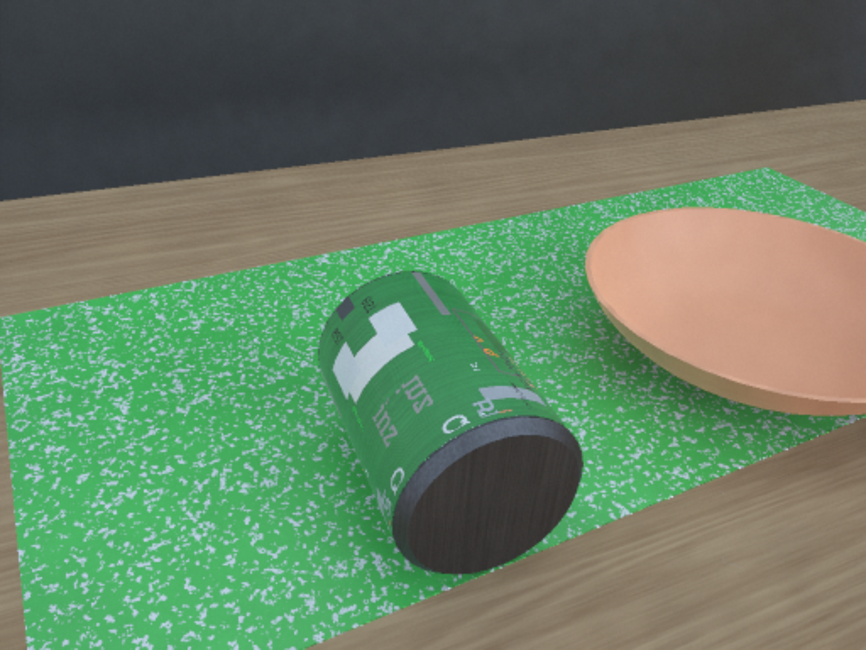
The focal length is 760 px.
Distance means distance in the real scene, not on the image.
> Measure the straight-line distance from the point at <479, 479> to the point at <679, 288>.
approximately 0.26 meters
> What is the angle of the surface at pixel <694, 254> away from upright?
approximately 52°
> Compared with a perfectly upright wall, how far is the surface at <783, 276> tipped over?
approximately 57°
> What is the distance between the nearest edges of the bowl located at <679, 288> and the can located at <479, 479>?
approximately 0.07 meters
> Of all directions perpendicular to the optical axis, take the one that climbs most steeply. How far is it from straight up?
approximately 34°
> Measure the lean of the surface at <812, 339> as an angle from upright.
approximately 89°
